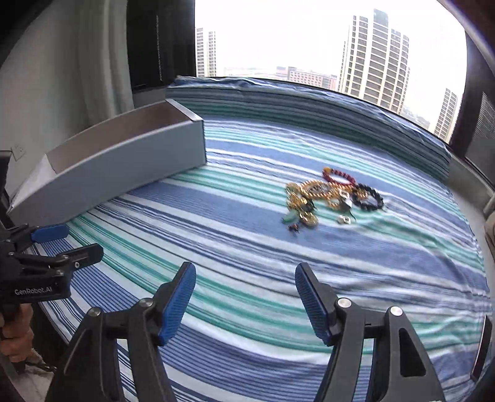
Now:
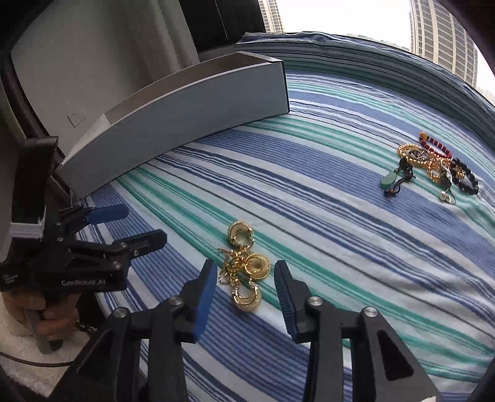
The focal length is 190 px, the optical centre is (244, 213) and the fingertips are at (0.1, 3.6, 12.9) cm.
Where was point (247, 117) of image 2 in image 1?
[172, 170]
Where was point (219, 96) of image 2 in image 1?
[149, 153]
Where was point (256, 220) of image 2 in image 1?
[181, 260]
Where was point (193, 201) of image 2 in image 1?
[131, 247]
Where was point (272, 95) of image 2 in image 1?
[192, 151]
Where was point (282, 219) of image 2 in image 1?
[201, 257]
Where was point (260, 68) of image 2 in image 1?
[183, 127]
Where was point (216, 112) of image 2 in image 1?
[146, 167]
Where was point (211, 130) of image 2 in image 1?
[141, 182]
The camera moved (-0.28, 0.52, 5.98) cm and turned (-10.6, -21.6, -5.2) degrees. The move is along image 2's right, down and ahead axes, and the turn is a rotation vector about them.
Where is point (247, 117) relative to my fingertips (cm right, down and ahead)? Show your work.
In image 1: (172, 170)
Lens distortion: too large to triangulate
Depth ≈ 28.4 cm
Right of the camera ≈ 0.4 cm
Down from the camera ≈ -15.8 cm
Offset = (right, down, depth) − fingertips = (0.4, -15.8, 28.4) − (0.1, 3.6, 12.9) = (0.3, -19.4, 15.5) cm
Between the fingers? no
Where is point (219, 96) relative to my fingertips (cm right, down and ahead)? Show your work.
In image 1: (149, 153)
Lens distortion: too large to triangulate
Depth ≈ 24.5 cm
Right of the camera ≈ -3.8 cm
Down from the camera ≈ -17.7 cm
Offset = (right, down, depth) − fingertips = (-3.8, -17.7, 24.5) − (0.1, 3.6, 12.9) = (-3.9, -21.3, 11.6) cm
Between the fingers? no
